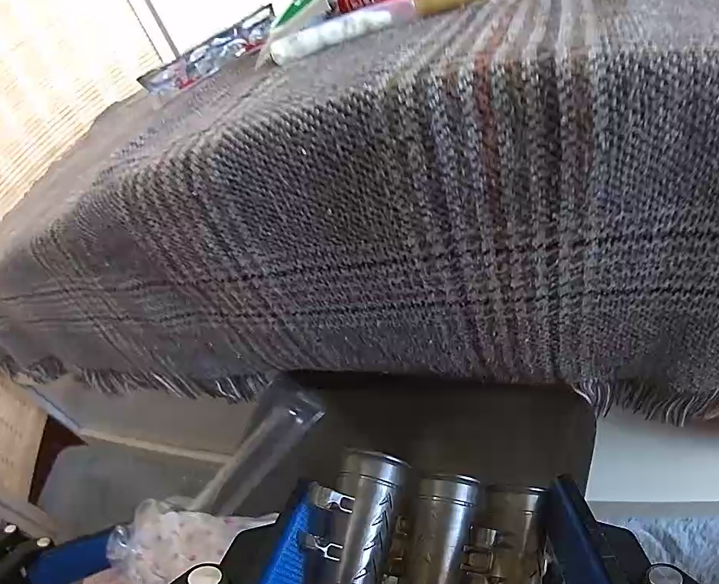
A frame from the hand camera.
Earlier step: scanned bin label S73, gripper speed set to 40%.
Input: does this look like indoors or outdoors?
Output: It looks like indoors, in a room with light coming in at the upper left.
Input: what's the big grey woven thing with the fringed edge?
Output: A plaid blanket or throw
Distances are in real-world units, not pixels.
Input: Next, the distance between the spot at pixel (105, 295) and the spot at pixel (669, 442).
Output: 37.8 centimeters
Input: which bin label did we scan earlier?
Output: S73
Input: how far is it the spot at pixel (71, 217) to the plaid cloth @ (507, 191)
Output: 20.6 centimeters
Input: Need to know the nearer one: the spot at pixel (105, 295) or the plaid cloth @ (507, 191).
Output: The plaid cloth @ (507, 191)
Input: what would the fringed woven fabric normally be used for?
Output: It's normally used as a throw to keep warm or to cover furniture.
